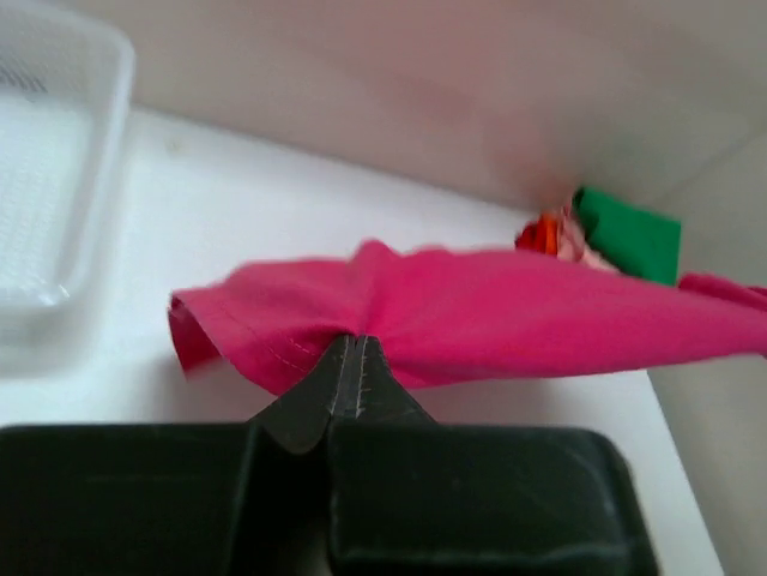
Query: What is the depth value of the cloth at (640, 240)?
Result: Roughly 78.4 cm.
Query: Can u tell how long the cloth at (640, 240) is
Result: Roughly 18.4 cm.
